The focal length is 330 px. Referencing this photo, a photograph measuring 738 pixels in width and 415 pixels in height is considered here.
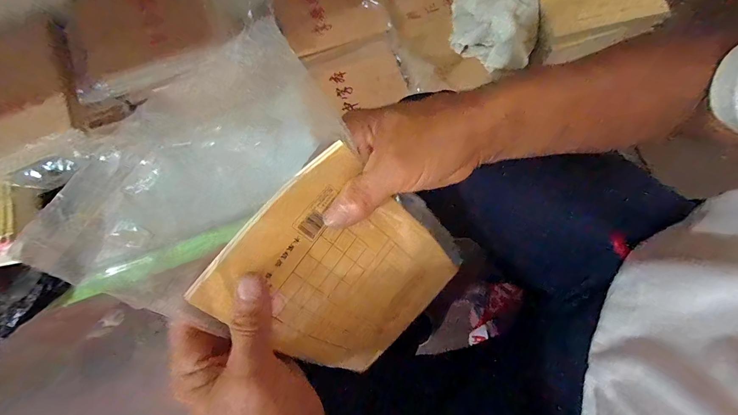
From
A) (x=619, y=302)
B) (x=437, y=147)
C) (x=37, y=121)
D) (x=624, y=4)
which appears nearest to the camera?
(x=437, y=147)

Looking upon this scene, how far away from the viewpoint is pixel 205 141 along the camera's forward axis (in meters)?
0.63

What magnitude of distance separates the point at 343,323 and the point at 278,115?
0.52 metres

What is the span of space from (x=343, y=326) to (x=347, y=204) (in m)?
0.10

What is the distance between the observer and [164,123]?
23.19 inches

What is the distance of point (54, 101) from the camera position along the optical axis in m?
0.47

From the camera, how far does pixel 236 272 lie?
198 millimetres

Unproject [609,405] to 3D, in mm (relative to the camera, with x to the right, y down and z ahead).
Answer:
(190, 156, 263)

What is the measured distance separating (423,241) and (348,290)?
0.224 feet

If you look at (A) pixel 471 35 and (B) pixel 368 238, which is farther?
(A) pixel 471 35

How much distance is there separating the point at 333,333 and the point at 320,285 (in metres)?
0.05

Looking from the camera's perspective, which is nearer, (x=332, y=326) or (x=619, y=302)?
(x=332, y=326)

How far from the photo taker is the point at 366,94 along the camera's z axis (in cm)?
60.2

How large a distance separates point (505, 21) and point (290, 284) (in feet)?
1.72

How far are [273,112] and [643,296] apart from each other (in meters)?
0.62

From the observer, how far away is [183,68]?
559 millimetres

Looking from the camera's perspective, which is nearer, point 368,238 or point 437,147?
point 437,147

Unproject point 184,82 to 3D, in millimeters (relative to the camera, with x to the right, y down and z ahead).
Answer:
(-316, -214, 572)

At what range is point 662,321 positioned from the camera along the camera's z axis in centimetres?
24.2

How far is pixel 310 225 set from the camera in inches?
8.54

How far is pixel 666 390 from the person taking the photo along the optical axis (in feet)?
0.73

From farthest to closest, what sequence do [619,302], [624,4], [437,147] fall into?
1. [624,4]
2. [619,302]
3. [437,147]

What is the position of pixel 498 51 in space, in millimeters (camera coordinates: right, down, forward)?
(218, -262, 559)
